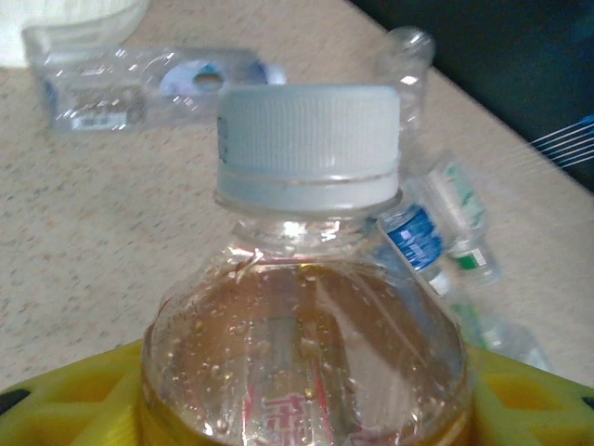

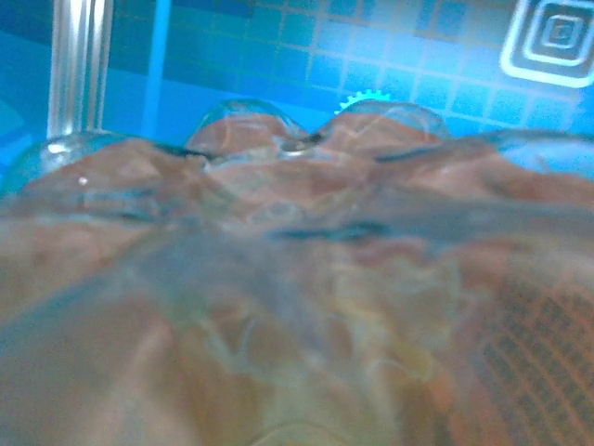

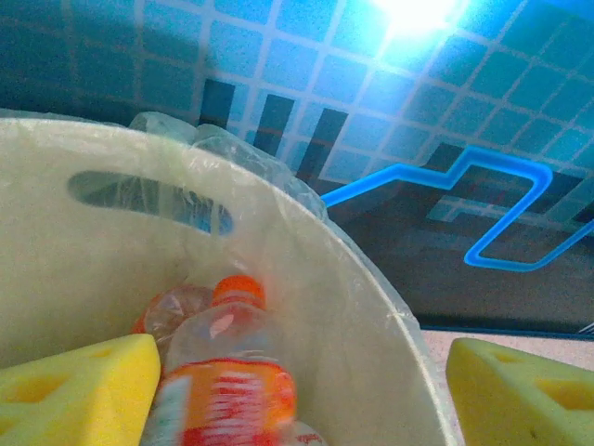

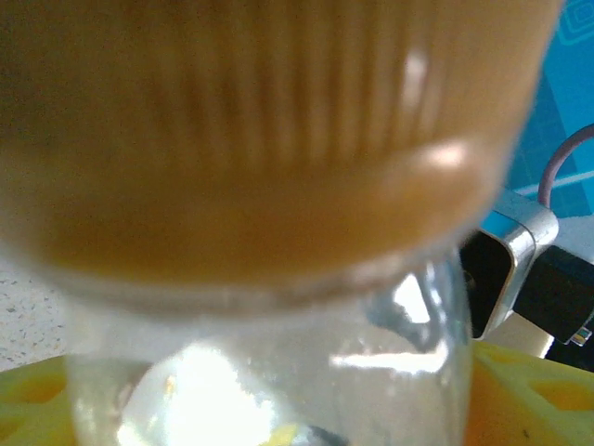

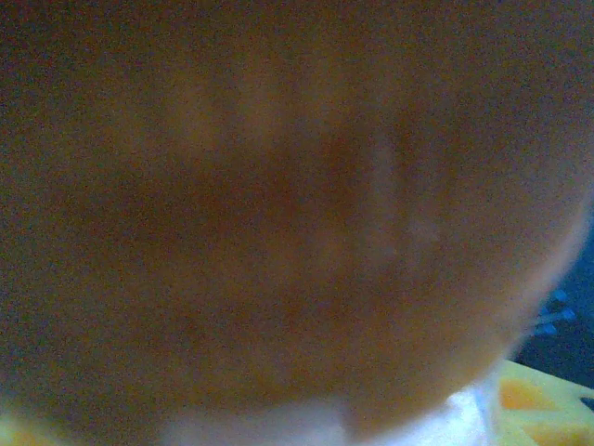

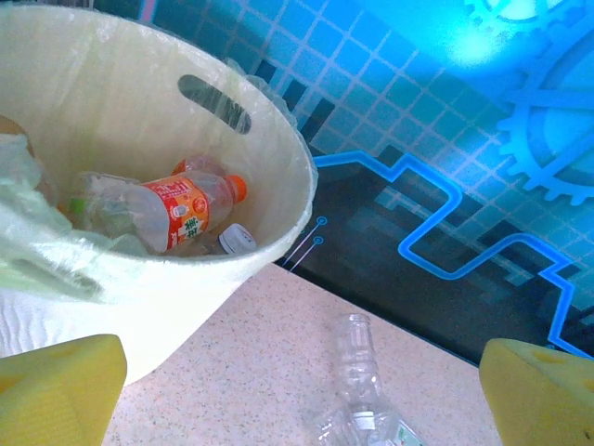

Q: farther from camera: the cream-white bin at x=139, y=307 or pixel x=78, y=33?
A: Pixel x=78, y=33.
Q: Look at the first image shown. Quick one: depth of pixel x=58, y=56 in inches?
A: 8.5 inches.
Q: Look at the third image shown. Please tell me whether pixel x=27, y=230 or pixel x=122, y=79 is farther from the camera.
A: Pixel x=122, y=79.
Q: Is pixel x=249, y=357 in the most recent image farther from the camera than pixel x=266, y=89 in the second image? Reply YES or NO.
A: YES.
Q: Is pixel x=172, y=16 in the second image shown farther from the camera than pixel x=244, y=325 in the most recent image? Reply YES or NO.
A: NO.
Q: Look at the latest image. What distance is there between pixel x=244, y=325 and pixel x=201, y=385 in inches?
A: 4.2 inches.
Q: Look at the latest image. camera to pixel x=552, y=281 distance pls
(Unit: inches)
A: 23.4 inches.
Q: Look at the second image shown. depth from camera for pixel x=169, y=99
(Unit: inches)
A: 16.2 inches.
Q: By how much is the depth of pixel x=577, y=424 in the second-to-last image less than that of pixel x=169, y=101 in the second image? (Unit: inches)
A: 14.0 inches.
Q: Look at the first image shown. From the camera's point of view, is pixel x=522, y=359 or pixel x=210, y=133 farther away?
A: Pixel x=522, y=359.
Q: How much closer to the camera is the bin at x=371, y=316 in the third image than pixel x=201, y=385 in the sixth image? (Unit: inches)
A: 11.6 inches.
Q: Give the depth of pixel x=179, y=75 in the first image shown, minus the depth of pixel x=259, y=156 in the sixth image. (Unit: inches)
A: -3.9 inches.
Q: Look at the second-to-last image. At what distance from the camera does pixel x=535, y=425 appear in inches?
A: 2.2 inches.
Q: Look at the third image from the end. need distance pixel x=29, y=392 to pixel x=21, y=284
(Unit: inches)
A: 8.7 inches.
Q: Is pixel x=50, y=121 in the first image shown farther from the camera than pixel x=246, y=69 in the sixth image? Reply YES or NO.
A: NO.
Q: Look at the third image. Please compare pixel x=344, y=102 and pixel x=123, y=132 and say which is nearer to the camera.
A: Pixel x=123, y=132.
